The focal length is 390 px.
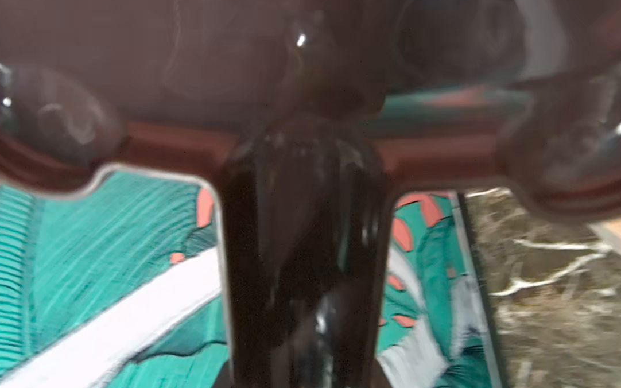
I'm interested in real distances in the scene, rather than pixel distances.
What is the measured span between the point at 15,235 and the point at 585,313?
546 millimetres

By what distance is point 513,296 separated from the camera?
481 millimetres

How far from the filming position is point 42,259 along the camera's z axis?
0.334 metres

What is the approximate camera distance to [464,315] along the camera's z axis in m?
0.560

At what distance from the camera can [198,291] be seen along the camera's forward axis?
39.1 centimetres

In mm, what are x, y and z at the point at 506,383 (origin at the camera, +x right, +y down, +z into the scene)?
(240, 215, 501)

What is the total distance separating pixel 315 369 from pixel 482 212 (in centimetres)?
49.9

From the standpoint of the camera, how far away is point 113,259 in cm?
36.1

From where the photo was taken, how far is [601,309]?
401 mm

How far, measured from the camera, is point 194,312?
1.262 feet

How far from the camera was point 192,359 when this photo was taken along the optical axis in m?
0.373

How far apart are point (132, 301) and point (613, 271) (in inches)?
18.10

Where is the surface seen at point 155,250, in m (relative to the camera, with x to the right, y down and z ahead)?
(-0.153, 0.050, 0.381)

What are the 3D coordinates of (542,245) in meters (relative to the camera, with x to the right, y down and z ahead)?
(0.261, 0.053, 0.450)

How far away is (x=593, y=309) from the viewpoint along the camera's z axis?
407 millimetres

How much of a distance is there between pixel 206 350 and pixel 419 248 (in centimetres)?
31.1

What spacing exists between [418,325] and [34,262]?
16.89 inches
